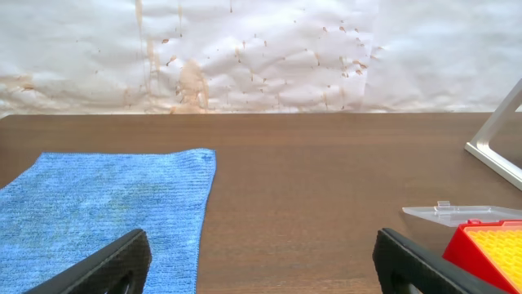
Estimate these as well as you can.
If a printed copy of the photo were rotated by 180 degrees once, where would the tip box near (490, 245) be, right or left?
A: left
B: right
A
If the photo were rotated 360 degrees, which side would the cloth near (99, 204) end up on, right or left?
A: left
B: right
A
